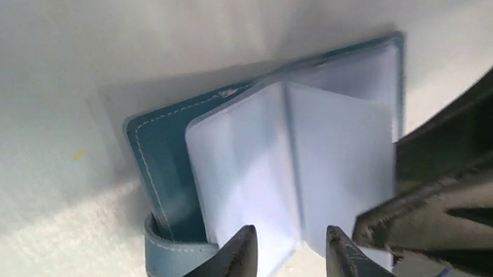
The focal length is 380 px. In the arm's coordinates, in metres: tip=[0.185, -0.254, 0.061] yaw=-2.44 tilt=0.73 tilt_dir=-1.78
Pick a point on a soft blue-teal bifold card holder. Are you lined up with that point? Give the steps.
Soft blue-teal bifold card holder: pixel (265, 154)
Spot straight below the gripper: (240, 194)
Gap right in the image ≈ 0.016 m
Gap up in the image ≈ 0.015 m
Image right, in the arm's axes = (cos(yaw), sin(yaw)) = (cos(-2.44), sin(-2.44)) = (-0.764, -0.645)
Image up, in the arm's axes = (-sin(yaw), cos(yaw)) = (0.645, -0.764)
Move = gap right * image right + gap up * image up = 0.016 * (-0.764, -0.645) + 0.015 * (0.645, -0.764) = (-0.003, -0.022) m
Target = tip + move = (0.185, -0.254) + (-0.003, -0.022) = (0.182, -0.276) m
Distance to move = sqrt((-0.003)^2 + (-0.022)^2) = 0.022 m
Lined up (within 0.02 m)? 0.022 >= 0.02, so no
